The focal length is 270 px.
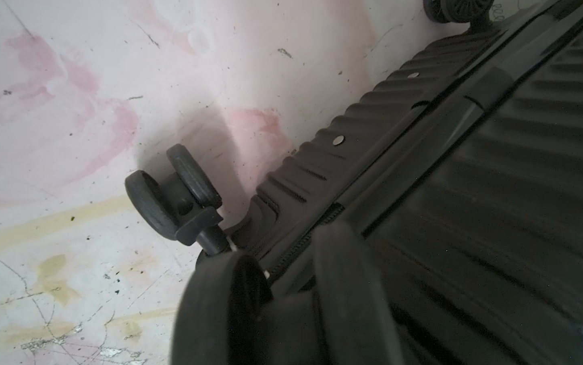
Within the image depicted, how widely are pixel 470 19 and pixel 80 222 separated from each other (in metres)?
0.397

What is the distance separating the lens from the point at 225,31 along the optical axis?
0.678ft

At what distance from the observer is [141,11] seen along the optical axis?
7.14 inches

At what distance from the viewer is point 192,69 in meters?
0.204

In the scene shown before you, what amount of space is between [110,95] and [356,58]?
21.1 centimetres

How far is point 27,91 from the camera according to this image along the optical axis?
169 mm

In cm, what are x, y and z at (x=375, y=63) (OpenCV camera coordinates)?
(8.9, -11.7, 27.9)

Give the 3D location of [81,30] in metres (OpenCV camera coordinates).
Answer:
(-0.128, -0.088, 0.172)

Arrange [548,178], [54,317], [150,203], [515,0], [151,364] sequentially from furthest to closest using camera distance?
[515,0] > [151,364] > [54,317] > [150,203] > [548,178]

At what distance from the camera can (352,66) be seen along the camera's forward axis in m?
0.267

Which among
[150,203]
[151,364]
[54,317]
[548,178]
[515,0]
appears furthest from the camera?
[515,0]

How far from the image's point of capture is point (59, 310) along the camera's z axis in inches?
8.24

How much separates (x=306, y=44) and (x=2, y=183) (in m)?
0.231

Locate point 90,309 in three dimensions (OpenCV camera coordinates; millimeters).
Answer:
(-154, 91, 219)

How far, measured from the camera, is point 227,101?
22.2cm

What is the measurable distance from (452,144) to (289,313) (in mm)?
142

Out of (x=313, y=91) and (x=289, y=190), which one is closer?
(x=289, y=190)

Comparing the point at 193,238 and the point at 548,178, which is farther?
the point at 193,238

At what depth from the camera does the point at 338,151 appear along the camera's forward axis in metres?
0.222

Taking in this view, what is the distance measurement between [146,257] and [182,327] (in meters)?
0.188

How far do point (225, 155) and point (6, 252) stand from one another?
0.151 meters

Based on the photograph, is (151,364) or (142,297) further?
(151,364)

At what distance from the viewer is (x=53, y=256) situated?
198 mm
